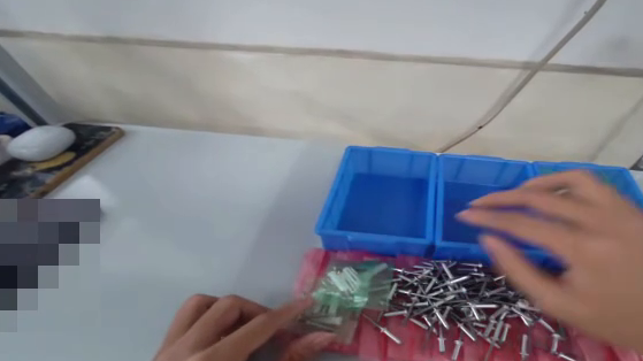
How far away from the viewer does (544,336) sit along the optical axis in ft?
0.778

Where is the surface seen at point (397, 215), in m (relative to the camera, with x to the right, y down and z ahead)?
(0.082, 0.049, 0.374)

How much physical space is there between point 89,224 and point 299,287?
245 mm

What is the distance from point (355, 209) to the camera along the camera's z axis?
380 millimetres

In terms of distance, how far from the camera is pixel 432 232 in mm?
288

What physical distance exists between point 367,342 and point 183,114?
512 millimetres

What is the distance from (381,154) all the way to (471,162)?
0.098 metres

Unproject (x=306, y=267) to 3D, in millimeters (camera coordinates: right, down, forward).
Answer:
(-11, 101, 321)

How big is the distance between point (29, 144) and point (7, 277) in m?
0.193

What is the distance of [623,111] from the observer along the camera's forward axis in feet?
1.377

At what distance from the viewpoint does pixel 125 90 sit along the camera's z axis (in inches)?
23.57

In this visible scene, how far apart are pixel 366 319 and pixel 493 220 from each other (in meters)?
0.139

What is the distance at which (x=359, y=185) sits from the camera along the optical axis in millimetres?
403

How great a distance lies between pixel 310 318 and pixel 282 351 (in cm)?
3.9

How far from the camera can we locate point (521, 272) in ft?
0.623

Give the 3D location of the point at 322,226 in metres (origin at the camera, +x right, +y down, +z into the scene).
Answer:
(0.003, 0.052, 0.312)

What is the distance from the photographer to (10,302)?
0.377m

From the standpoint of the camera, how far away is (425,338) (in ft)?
0.821
